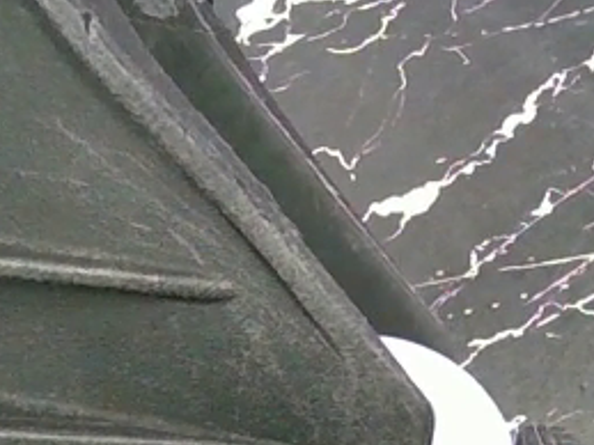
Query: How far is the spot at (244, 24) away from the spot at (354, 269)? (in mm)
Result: 301 mm or so.
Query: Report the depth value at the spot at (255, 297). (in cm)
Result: I'd estimate 11.9 cm.
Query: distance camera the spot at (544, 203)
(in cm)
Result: That's 35.0 cm.
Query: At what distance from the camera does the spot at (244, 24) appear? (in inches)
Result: Somewhere near 16.8 in.
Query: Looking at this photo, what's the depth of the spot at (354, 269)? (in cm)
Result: Roughly 14.4 cm from the viewpoint.
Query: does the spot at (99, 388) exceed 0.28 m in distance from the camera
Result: No.
